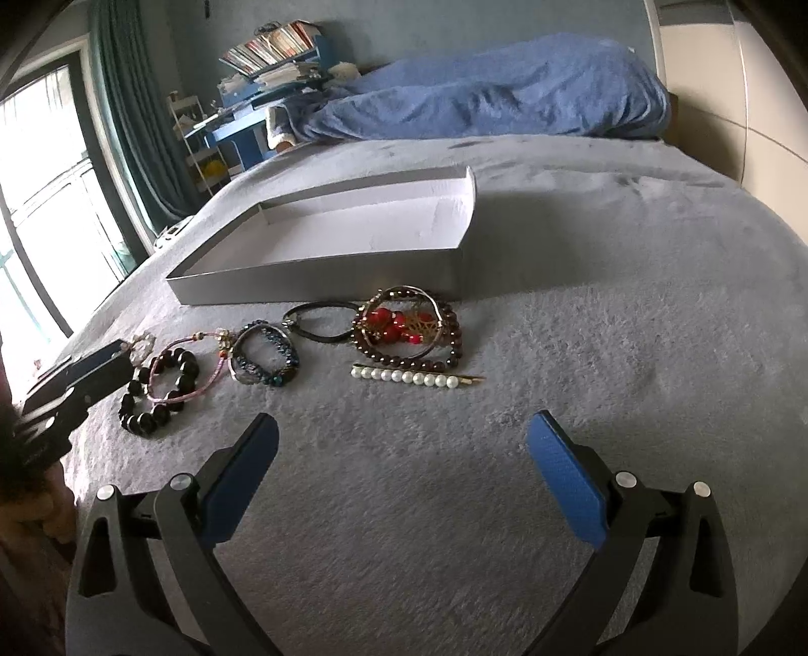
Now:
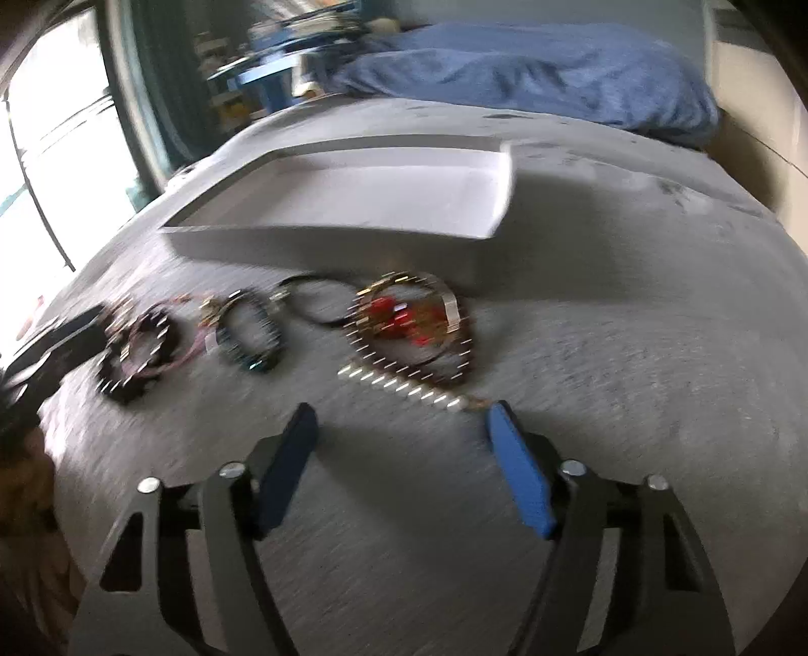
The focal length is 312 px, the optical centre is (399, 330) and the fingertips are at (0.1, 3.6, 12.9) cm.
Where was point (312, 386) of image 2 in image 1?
[329, 388]
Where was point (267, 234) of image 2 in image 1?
[269, 273]
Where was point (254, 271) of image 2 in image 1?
[260, 308]
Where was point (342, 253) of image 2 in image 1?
[338, 279]
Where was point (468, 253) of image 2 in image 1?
[445, 264]
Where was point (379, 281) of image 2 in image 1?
[372, 299]
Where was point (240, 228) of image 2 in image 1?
[243, 269]
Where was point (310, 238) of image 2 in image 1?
[308, 270]
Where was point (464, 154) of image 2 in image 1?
[433, 184]
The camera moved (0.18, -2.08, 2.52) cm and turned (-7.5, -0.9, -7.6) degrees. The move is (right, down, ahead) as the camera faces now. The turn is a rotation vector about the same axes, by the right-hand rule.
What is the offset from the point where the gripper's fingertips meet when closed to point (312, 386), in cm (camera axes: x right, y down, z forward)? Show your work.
In image 1: (329, 388)
Lens distortion: small
Corrected for the turn = (329, 388) rotated by (7.5, 0.9, 7.6) degrees = (331, 337)
Shift in y = 337 − 386 = -49 px
Pixels from centre = 337 − 330 = 7 px
Depth = (focal length × move down − pixels from centre × move ahead) ÷ shift = (312 × (-2.08) − 7 × 2.52) ÷ (-49) = (-648.96 − 17.64) ÷ (-49) = -666.6 ÷ (-49) = 13.6 cm
Right of the camera ≈ -4.0 cm
Down from the camera ≈ 2.5 cm
Offset = (right, down, depth) − fingertips = (-4.0, 2.5, 13.6) − (0.1, 3.6, 12.9) = (-4.1, -1.1, 0.7) cm
Between the fingers? maybe
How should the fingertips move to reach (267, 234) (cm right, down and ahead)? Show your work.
In image 1: (269, 273)
Lens distortion: too large to triangulate
Depth by eye ≈ 17.2 cm
Right of the camera ≈ -8.1 cm
Down from the camera ≈ -5.9 cm
Offset = (right, down, depth) − fingertips = (-8.1, -5.9, 17.2) − (0.1, 3.6, 12.9) = (-8.2, -9.5, 4.3) cm
Between the fingers? no
